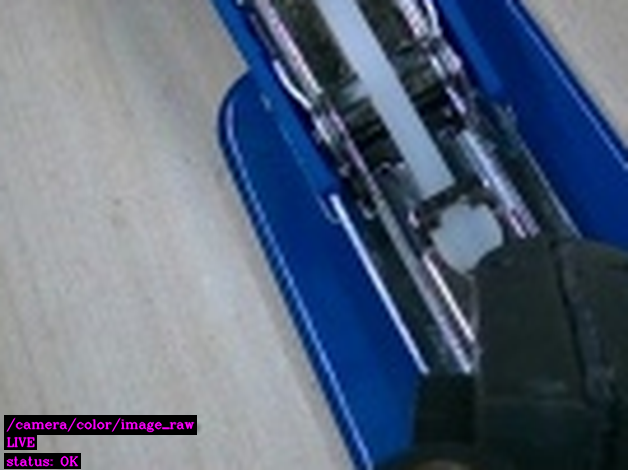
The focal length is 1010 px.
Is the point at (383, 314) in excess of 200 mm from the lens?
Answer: No
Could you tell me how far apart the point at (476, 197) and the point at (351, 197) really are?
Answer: Approximately 31 mm
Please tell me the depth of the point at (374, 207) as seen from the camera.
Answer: Approximately 124 mm
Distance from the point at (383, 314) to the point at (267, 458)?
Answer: Approximately 29 mm
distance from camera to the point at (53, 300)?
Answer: Approximately 161 mm
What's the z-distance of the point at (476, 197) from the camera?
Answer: Approximately 100 mm
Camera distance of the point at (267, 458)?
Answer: Approximately 146 mm
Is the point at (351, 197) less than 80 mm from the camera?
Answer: No
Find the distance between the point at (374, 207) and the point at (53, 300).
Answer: Approximately 61 mm
